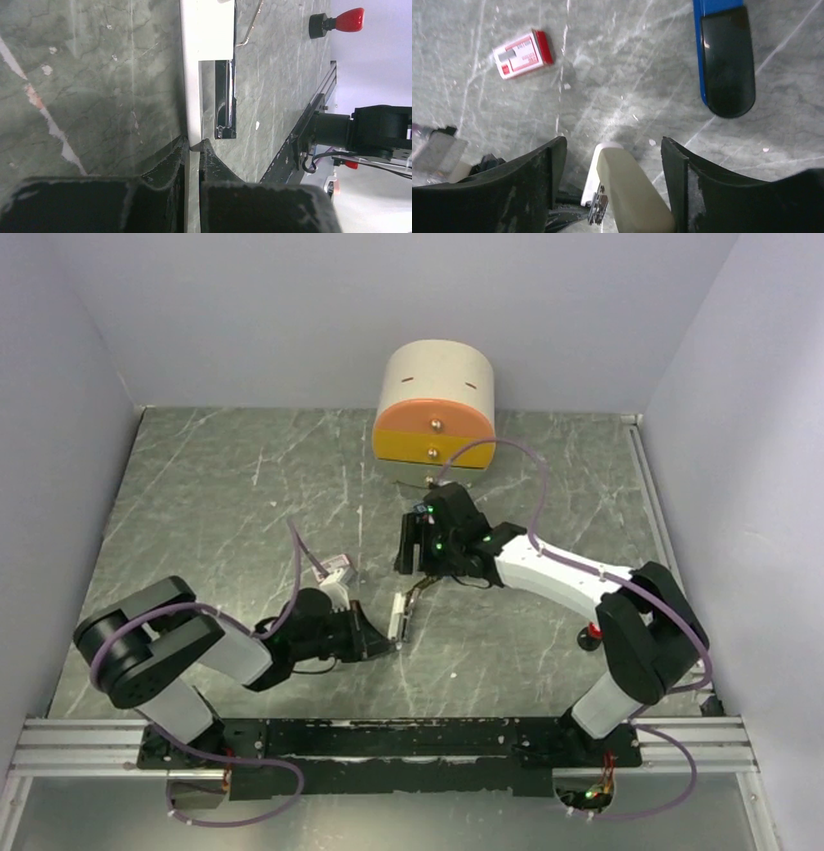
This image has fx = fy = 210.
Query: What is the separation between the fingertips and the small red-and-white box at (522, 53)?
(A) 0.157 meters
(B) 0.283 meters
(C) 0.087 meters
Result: A
